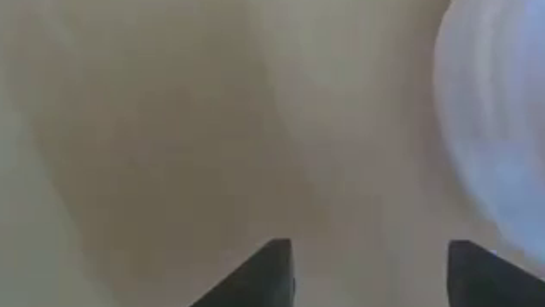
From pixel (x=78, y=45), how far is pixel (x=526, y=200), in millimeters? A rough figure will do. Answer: Pixel (x=78, y=45) and pixel (x=526, y=200) sit about 99mm from each other.
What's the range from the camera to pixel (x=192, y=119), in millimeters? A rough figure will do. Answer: Measured from the camera, pixel (x=192, y=119) is 117mm away.
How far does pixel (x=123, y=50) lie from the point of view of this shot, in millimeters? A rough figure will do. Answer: The z-distance from the camera to pixel (x=123, y=50) is 114mm.
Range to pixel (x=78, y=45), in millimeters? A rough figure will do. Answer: Relative to the camera, pixel (x=78, y=45) sits at a depth of 113mm.
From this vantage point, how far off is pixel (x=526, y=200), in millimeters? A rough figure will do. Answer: Relative to the camera, pixel (x=526, y=200) sits at a depth of 119mm.
